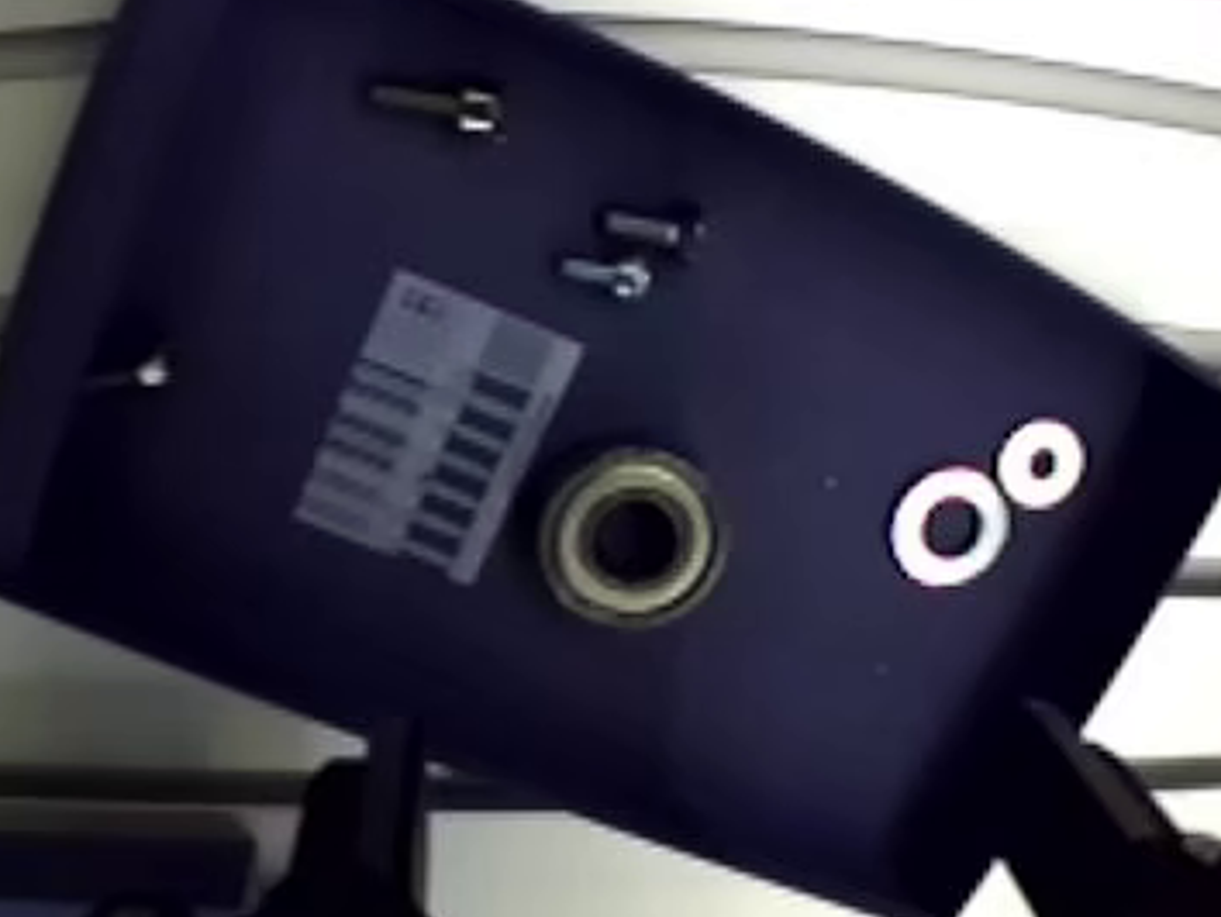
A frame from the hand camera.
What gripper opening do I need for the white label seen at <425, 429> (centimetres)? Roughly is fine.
Roughly 4 cm.
